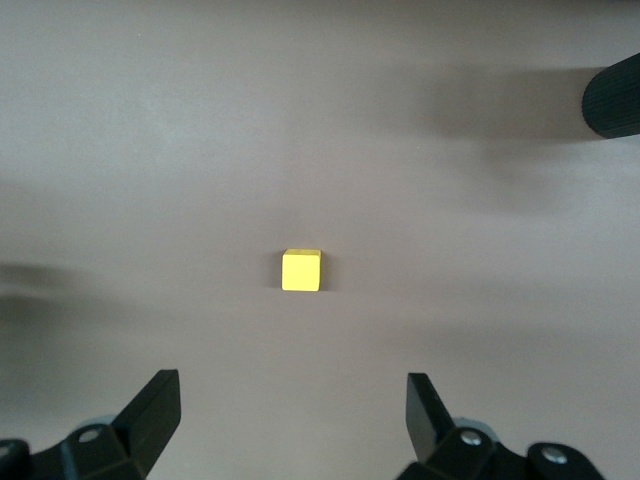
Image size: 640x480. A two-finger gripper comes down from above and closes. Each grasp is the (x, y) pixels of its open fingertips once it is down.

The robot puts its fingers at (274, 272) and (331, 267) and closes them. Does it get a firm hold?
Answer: Yes

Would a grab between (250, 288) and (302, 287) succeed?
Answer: No

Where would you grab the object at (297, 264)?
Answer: [[278, 267], [327, 268]]

